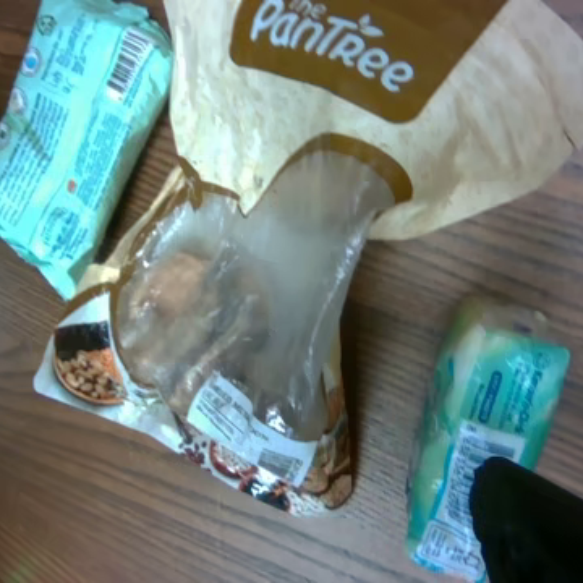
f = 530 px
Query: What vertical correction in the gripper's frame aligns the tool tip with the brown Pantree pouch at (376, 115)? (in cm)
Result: 5.6 cm up
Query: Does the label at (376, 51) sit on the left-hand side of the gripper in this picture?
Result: no
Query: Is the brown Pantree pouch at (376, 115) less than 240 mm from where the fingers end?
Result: yes
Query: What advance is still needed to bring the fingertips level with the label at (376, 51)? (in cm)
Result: 8.4 cm
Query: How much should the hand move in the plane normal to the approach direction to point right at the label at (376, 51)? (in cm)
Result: 4.1 cm right, 7.1 cm up
